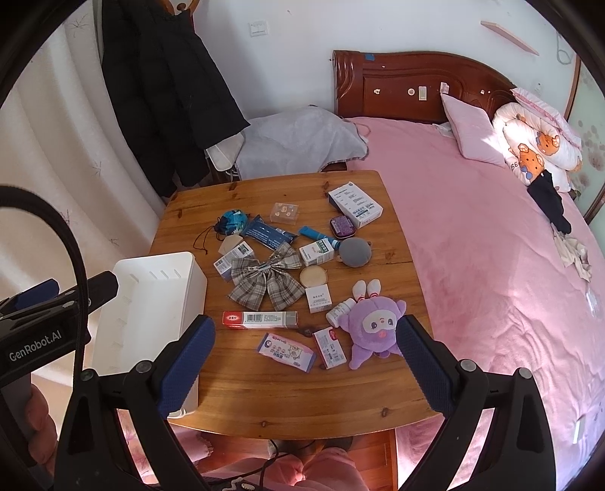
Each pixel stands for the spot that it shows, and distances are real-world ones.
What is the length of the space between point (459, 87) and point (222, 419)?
5.231ft

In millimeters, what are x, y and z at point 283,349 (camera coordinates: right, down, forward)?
(-31, 162, 363)

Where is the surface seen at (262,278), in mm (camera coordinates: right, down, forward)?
(-78, 51, 449)

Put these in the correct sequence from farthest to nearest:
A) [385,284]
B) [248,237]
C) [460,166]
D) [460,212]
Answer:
1. [460,166]
2. [460,212]
3. [248,237]
4. [385,284]

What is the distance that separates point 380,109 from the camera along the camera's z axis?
96.0 centimetres

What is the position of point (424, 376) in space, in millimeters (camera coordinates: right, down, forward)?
(47, 48, 71)

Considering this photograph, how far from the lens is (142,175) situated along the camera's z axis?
574 millimetres

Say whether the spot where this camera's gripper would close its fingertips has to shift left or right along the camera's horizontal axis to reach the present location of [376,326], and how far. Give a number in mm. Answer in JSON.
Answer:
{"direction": "right", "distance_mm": 111}

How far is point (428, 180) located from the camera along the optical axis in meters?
0.715

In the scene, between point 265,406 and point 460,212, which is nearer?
point 265,406

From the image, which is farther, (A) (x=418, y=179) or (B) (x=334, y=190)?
(A) (x=418, y=179)

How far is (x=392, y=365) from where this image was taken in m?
0.339

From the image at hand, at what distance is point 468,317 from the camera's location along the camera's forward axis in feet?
1.480

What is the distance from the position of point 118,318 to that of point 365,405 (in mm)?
532

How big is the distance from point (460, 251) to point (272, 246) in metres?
0.519

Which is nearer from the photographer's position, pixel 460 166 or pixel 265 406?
pixel 265 406

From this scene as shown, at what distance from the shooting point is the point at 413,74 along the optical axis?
787 mm

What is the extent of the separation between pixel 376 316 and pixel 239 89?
114.1 cm

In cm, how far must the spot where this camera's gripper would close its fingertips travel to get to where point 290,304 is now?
29.6

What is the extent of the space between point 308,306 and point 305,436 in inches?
9.37

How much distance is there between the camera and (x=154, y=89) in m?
0.470

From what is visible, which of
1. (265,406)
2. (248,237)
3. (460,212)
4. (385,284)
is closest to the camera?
(265,406)

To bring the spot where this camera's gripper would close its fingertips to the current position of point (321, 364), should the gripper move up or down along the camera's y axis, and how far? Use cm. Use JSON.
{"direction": "down", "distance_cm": 15.2}

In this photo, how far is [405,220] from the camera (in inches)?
25.03

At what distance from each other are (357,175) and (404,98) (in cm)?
72.7

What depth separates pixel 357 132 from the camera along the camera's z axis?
2.746 ft

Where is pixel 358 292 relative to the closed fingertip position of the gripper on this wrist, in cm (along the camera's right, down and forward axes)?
(9.5, 3.3, 26.0)
